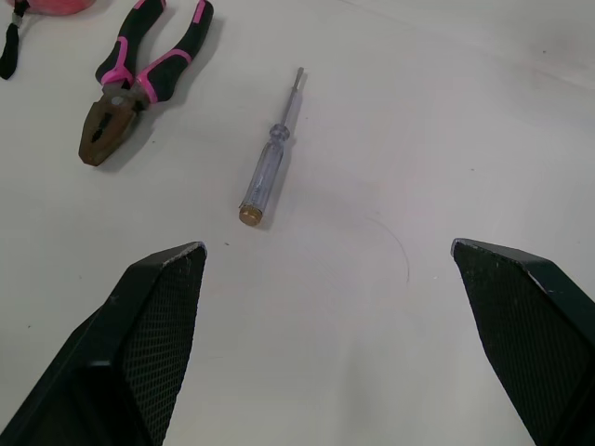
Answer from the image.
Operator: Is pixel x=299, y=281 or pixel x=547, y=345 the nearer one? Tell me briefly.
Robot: Pixel x=547, y=345 is nearer.
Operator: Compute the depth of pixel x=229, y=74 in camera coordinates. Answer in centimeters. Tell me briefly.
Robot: Pixel x=229, y=74 sits about 25 centimeters away.
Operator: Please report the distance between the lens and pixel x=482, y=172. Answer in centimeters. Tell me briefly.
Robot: 24 centimeters from the camera.
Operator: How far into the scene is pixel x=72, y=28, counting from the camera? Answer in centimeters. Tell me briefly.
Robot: Estimated at 26 centimeters.
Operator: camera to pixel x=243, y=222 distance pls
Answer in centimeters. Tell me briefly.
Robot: It's roughly 21 centimeters from the lens.
